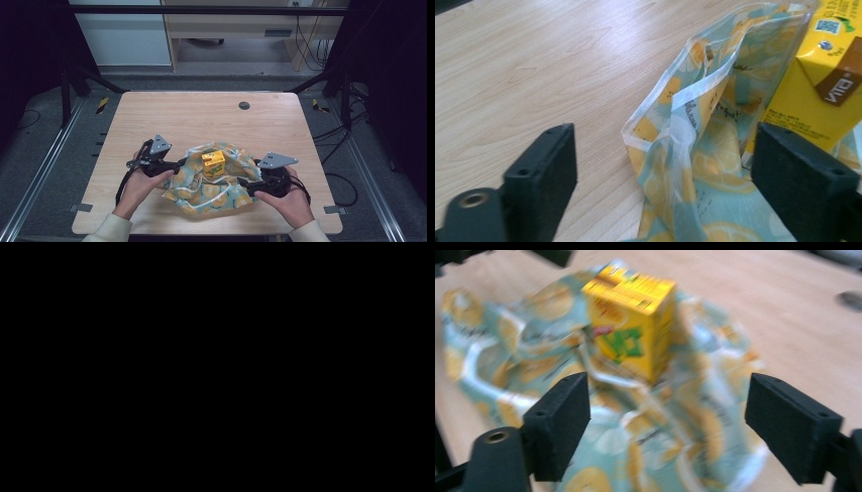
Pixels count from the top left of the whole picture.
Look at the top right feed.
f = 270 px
In the real scene, the carton located at x=844, y=69 and the surface at x=465, y=50 are separated by 35.3 centimetres, point to point.
Of the carton located at x=844, y=69 and the surface at x=752, y=1, the one farther from the camera is the surface at x=752, y=1.
In terms of distance to the camera, between the surface at x=670, y=11 and the surface at x=549, y=211 the larger belongs to the surface at x=670, y=11.
